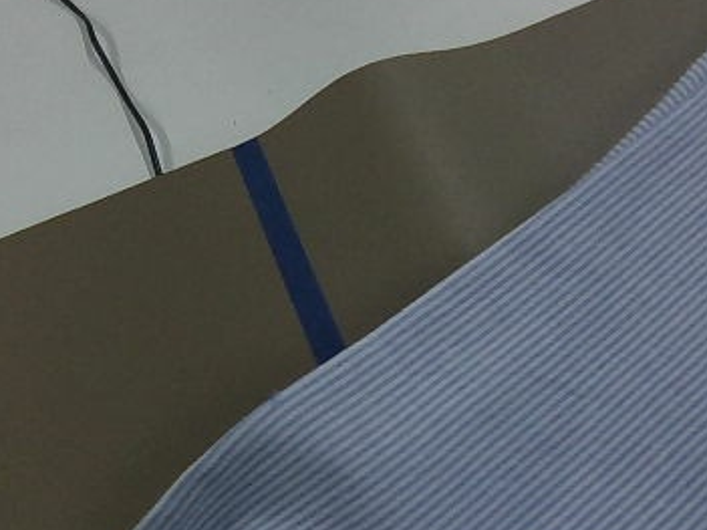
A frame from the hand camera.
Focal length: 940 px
How far away does the spot at pixel [228, 63] sit from the point where this was shot? I need it in centimeters. Answer in JSON.
Answer: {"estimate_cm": 52.5}
How far away does the spot at pixel [430, 484] sit from the point where this was shot? I need it in centimeters. Answer in JSON.
Answer: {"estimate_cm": 23.4}
How far away does the spot at pixel [558, 91] sit from the point where this was shot? I need it in centimeters. Answer in JSON.
Answer: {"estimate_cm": 32.7}
How far away does the spot at pixel [101, 526] sit from the point where this was shot? I need it in centimeters. Answer in JSON.
Answer: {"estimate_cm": 26.3}
How far away does the spot at pixel [49, 277] sit from the point where this was shot? I need it in centimeters. Answer in JSON.
Answer: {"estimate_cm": 32.0}
How far away does the spot at pixel [587, 329] sit from the point where this was shot? I need it in centimeters. Answer in JSON.
Answer: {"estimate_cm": 25.9}
Taking 60 centimeters as the threshold, is the spot at pixel [478, 422] beyond it from the camera? Answer in JSON.
Answer: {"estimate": false}
